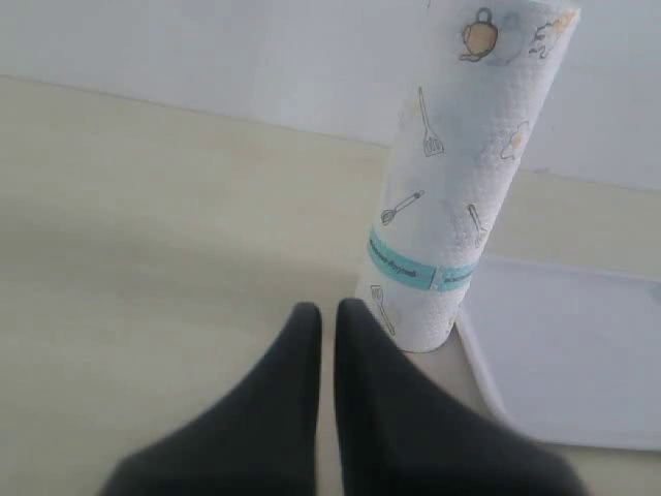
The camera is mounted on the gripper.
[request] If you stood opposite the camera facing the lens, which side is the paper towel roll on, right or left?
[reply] Left
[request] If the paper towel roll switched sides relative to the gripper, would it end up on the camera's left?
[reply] Yes
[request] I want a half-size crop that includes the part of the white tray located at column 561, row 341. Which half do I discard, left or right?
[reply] Left
